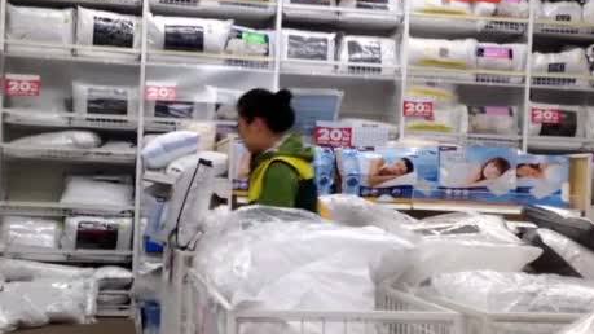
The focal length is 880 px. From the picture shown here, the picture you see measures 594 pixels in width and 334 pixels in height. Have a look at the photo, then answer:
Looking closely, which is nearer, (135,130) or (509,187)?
(509,187)

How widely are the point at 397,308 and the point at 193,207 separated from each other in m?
1.40

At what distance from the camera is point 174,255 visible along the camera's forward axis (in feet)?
8.89

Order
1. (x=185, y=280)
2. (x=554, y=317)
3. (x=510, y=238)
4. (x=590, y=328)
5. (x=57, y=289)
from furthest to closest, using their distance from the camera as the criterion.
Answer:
1. (x=57, y=289)
2. (x=185, y=280)
3. (x=510, y=238)
4. (x=554, y=317)
5. (x=590, y=328)

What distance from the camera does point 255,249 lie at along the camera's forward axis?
4.22ft

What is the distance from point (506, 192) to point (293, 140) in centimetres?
128

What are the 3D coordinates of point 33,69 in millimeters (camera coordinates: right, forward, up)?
(-1685, 5654, 623)

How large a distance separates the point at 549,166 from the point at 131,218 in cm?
281

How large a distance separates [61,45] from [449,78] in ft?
7.83

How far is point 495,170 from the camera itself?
354 centimetres

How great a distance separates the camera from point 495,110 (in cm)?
555

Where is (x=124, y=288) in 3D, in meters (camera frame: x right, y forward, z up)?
(-1.04, 5.30, -0.73)

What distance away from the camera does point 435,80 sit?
5500mm

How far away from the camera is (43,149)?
5.28m

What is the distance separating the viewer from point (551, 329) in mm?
1121

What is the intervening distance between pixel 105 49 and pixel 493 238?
13.4ft

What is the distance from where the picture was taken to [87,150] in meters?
5.32

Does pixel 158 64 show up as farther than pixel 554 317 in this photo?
Yes

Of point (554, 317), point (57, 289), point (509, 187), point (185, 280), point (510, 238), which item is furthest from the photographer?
point (57, 289)

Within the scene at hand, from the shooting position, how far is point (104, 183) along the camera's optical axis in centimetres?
549

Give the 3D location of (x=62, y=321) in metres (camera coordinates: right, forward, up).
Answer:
(-1.34, 5.02, -0.88)

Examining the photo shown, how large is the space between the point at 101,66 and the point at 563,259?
14.9 ft
